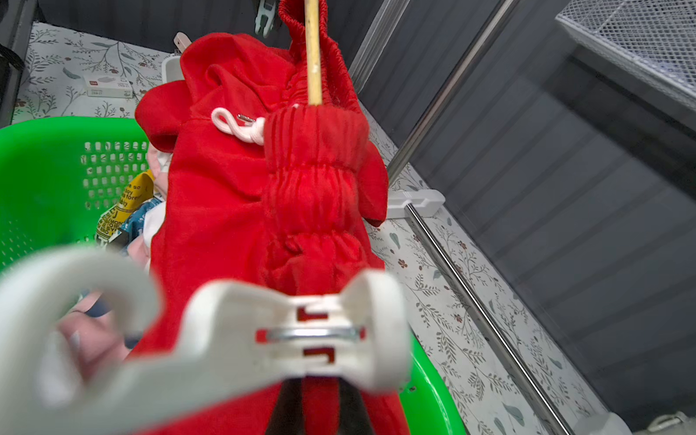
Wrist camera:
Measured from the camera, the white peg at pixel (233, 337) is 7.2 centimetres away.
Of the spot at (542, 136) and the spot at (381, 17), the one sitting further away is the spot at (381, 17).
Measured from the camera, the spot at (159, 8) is 52.9 centimetres away.
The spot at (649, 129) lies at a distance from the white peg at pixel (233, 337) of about 64.4 centimetres.
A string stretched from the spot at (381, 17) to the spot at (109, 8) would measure 63.3 centimetres.
